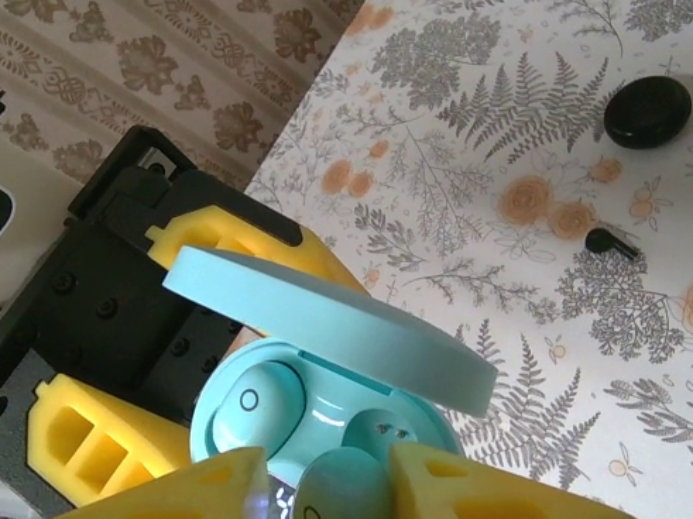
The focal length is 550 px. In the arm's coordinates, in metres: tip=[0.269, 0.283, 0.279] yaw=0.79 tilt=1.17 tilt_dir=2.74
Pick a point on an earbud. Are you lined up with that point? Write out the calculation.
Earbud: pixel (345, 494)
Where the gripper would land if lowered vertically: (330, 470)
Offset right in the picture ~ 0.009 m
Offset up in the picture ~ -0.006 m
Picture right, in the arm's axes = (cos(yaw), sin(yaw)) = (cos(0.79), sin(0.79)) = (0.704, 0.710)
Picture up, in the arm's axes = (-sin(yaw), cos(yaw)) = (-0.710, 0.704)
Move = offset right * picture right + offset up * picture up = 0.009 * (0.704, 0.710) + (-0.006) * (-0.710, 0.704) = (0.011, 0.002) m
New position = tip + move = (0.269, 0.283) + (0.011, 0.002) = (0.280, 0.285) m
Distance to move = sqrt(0.011**2 + 0.002**2) = 0.011 m
Lined up (within 0.02 m)? 0.011 < 0.02, so yes
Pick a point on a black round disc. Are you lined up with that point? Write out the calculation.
Black round disc: pixel (647, 113)
Where the gripper would land if lowered vertically: (330, 470)
Offset right in the picture ~ 0.063 m
Offset up in the picture ~ 0.242 m
Picture right, in the arm's axes = (cos(yaw), sin(yaw)) = (cos(0.79), sin(0.79)) = (0.704, 0.710)
Picture up, in the arm's axes = (-sin(yaw), cos(yaw)) = (-0.710, 0.704)
Move = offset right * picture right + offset up * picture up = 0.063 * (0.704, 0.710) + 0.242 * (-0.710, 0.704) = (-0.127, 0.215) m
New position = tip + move = (0.269, 0.283) + (-0.127, 0.215) = (0.142, 0.498) m
Distance to move = sqrt((-0.127)**2 + 0.215**2) = 0.250 m
Lined up (within 0.02 m)? 0.250 >= 0.02, so no
